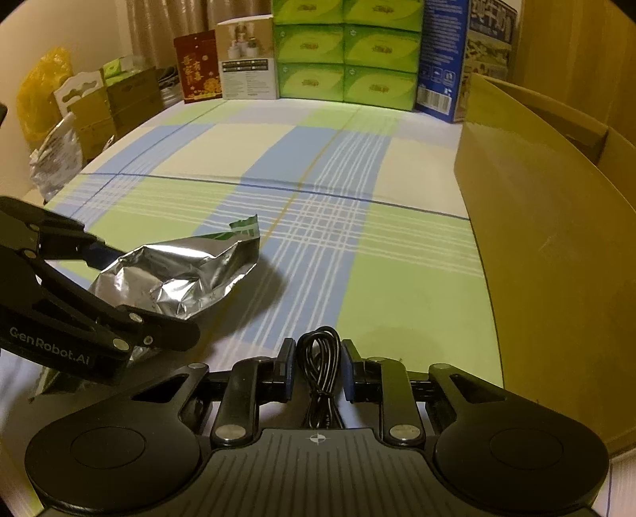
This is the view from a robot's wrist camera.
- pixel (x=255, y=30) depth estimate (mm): 416
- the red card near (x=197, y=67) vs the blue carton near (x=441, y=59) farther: red card
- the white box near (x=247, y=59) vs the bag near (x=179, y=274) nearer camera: bag
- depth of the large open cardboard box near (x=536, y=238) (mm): 133
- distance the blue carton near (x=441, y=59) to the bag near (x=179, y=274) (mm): 524
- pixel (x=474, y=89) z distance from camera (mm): 230
